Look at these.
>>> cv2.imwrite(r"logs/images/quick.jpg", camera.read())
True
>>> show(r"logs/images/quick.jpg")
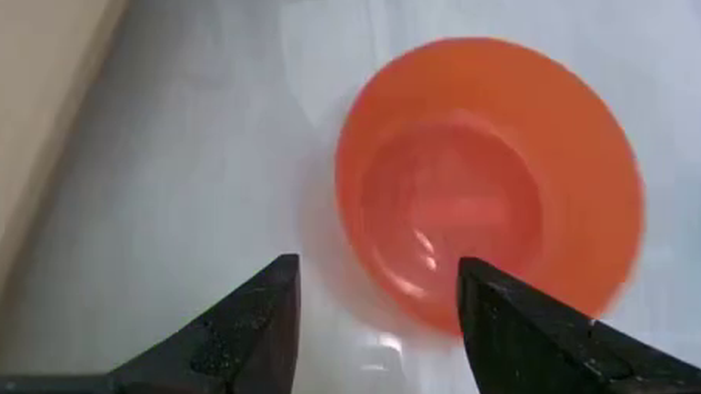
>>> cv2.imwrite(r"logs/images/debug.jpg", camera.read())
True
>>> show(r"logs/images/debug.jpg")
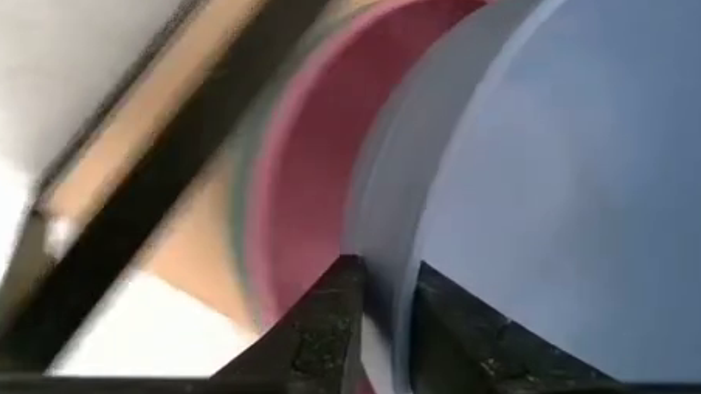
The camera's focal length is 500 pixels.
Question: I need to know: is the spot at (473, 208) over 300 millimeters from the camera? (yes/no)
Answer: No

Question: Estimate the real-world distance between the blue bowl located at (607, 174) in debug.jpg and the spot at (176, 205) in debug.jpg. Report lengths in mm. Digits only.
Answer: 140

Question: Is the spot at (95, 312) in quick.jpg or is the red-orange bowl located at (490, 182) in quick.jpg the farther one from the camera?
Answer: red-orange bowl located at (490, 182) in quick.jpg

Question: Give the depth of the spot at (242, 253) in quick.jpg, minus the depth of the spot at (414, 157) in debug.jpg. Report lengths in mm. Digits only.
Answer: 109

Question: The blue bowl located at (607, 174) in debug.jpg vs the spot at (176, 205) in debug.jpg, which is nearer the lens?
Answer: spot at (176, 205) in debug.jpg

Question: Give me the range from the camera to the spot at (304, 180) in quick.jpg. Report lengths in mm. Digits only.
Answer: 215

